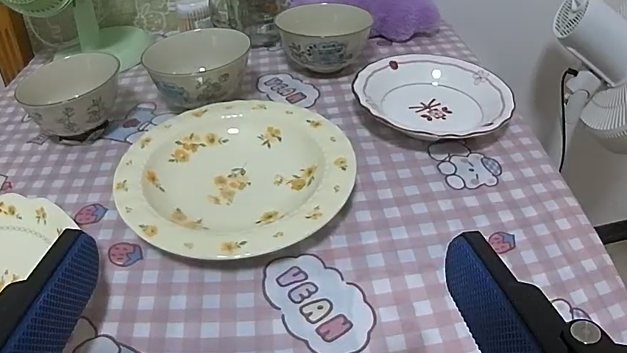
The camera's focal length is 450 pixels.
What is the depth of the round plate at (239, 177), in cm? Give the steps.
True size ≈ 20.0 cm
Opposite edges: (114, 185), (354, 174)
Size in the image = sqrt((354 - 114)^2 + (185 - 174)^2) = 240 px
Distance = focal length * true size / size in the image = 450 * 20.0 / 240 = 37.5 cm
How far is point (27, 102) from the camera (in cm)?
45.7
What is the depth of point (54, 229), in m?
0.332
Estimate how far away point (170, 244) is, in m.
0.306
